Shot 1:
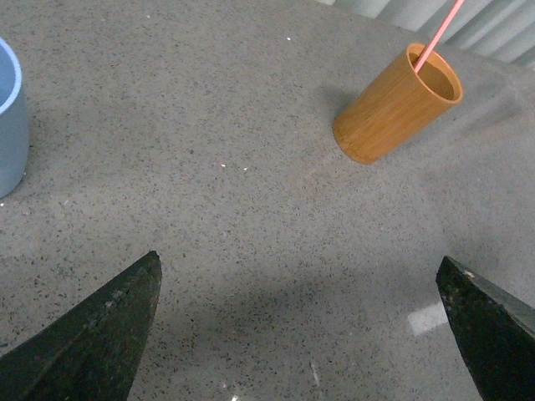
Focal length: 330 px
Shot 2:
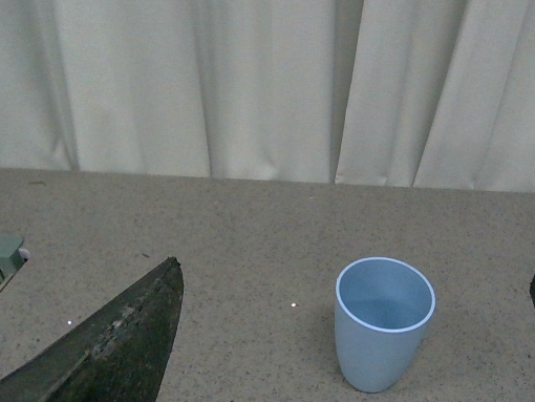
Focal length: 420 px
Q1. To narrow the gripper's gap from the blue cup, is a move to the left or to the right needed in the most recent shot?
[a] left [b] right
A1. b

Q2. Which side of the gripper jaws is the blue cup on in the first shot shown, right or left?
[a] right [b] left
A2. b

